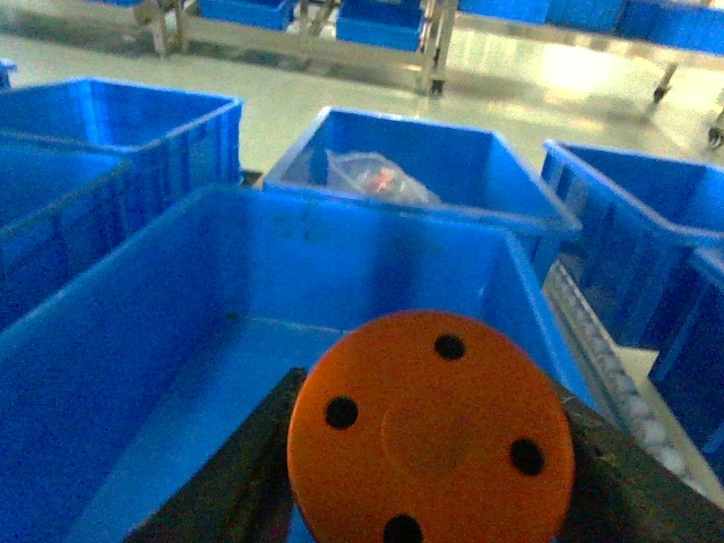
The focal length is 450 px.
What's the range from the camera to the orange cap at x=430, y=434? Roughly 2.6 in
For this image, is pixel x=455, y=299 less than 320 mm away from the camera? No
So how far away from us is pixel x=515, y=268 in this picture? Roughly 15.9 in
